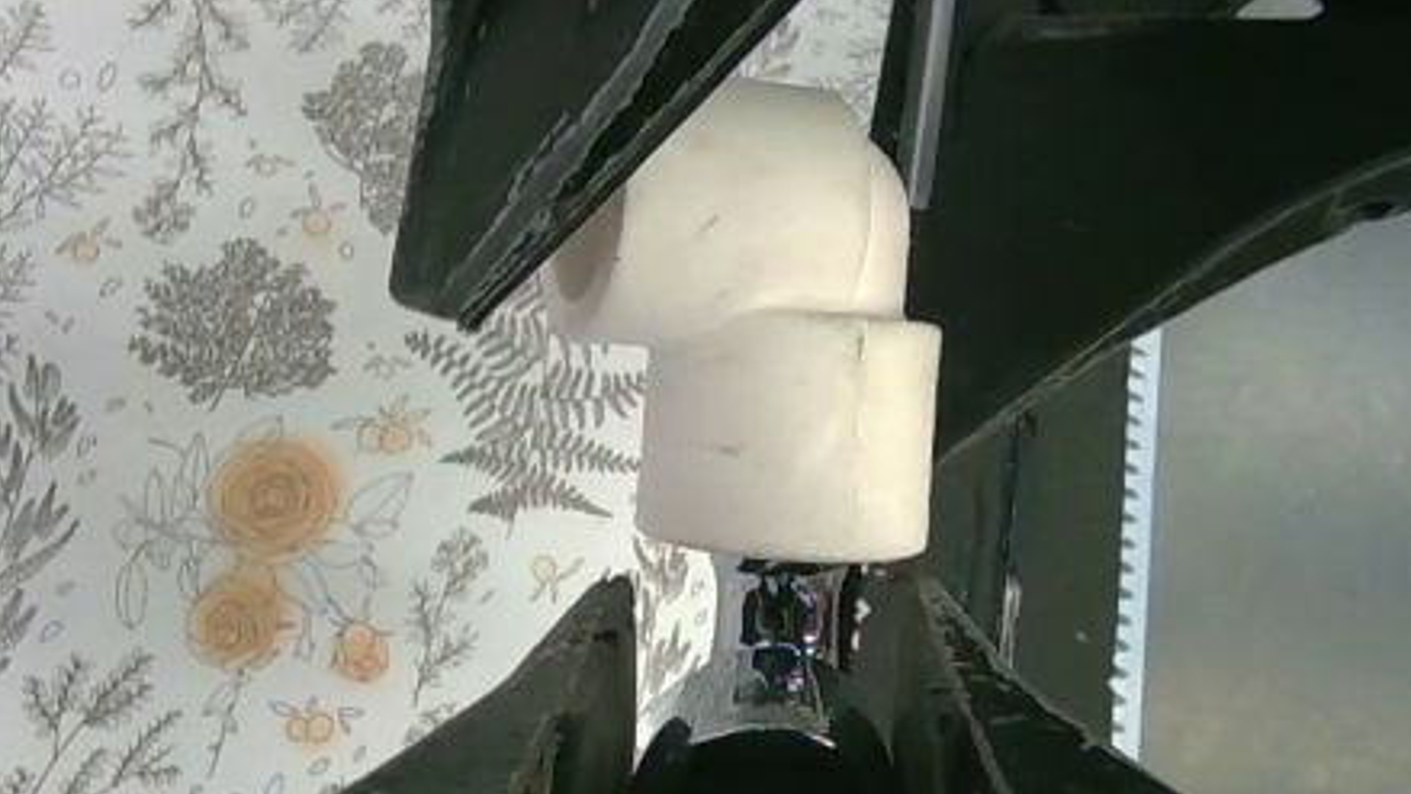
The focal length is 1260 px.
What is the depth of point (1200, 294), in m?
0.180
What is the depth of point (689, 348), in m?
0.146
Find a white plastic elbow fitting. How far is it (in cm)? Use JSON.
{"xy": [766, 342], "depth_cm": 14.3}
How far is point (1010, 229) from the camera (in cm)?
19.3
